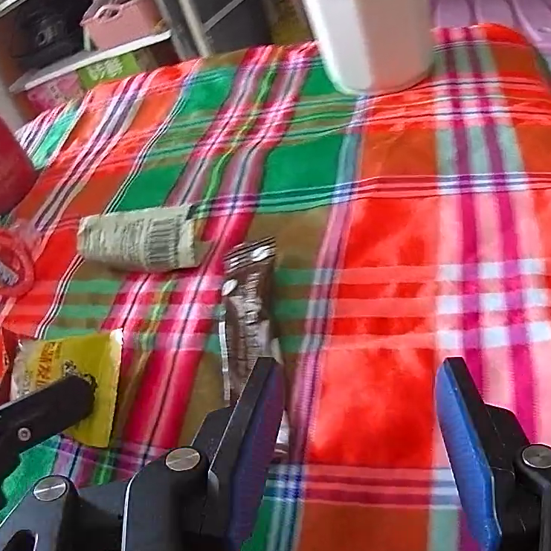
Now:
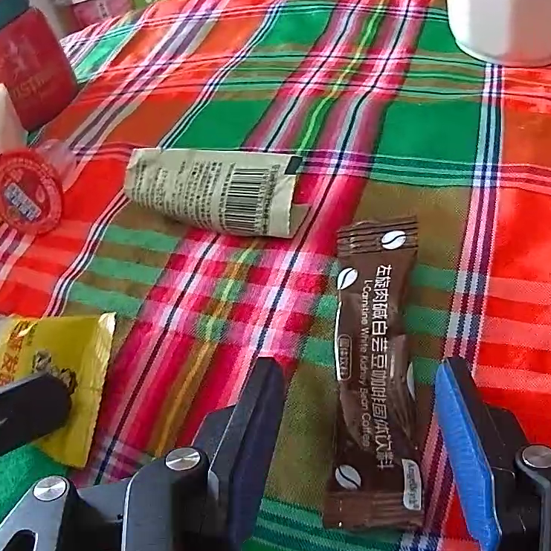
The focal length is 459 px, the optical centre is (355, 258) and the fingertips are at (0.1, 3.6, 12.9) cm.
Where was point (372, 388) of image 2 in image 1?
[248, 361]
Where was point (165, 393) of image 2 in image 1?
[117, 392]
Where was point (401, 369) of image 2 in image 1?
[266, 344]
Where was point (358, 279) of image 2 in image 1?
[236, 286]
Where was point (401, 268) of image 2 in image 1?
[264, 272]
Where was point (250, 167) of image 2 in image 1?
[163, 219]
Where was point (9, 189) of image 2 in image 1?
out of view
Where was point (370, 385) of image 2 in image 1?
[247, 359]
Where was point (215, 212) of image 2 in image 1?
[142, 256]
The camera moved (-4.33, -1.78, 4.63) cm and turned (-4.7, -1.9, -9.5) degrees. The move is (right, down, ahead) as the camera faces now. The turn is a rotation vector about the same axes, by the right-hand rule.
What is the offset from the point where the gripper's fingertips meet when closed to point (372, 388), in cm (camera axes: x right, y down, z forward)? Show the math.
Same point in image 1: (248, 361)
Lens distortion: small
Corrected for the turn = (248, 361) rotated by (4.7, 1.9, 9.5) degrees = (253, 304)
Parallax in x = 253 - 372 = -119 px
Pixels from centre = 253 - 355 = -102 px
Depth = (focal length * move right - pixels from centre * move ahead) / parallax = (459 * (-4.33) - (-102) * 4.63) / (-119) = (-1987.47 - (-472.26)) / (-119) = -1515.21 / (-119) = 12.7 cm
Right of the camera = (x - centre x) * depth / focal length = (372 - 355) * 12.7 / 459 = 0.5 cm
Down from the camera = (y - centre y) * depth / focal length = (388 - 258) * 12.7 / 459 = 3.6 cm
Offset = (right, down, depth) - fingertips = (0.5, 3.6, 12.7) - (0.1, 3.6, 12.9) = (0.4, 0.0, -0.2) cm
Would the fingertips close on that exact spot? yes
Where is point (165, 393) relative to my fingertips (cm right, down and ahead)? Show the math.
Same point in image 1: (117, 392)
Lens distortion: large, but it mostly cancels out here
Corrected for the turn = (117, 392) rotated by (4.7, 1.9, 9.5) degrees = (125, 312)
Parallax in y = 312 - 393 = -81 px
Pixels from centre = 312 - 258 = 54 px
Depth = (focal length * move down - pixels from centre * move ahead) / parallax = (459 * (-1.78) - 54 * 4.63) / (-81) = (-817.02 - 250.02) / (-81) = -1067.04 / (-81) = 13.2 cm
Right of the camera ~ -6.0 cm
Down from the camera ~ 4.3 cm
Offset = (right, down, depth) - fingertips = (-6.0, 4.3, 13.2) - (0.1, 3.6, 12.9) = (-6.1, 0.7, 0.3) cm
Would the fingertips close on that exact spot? no
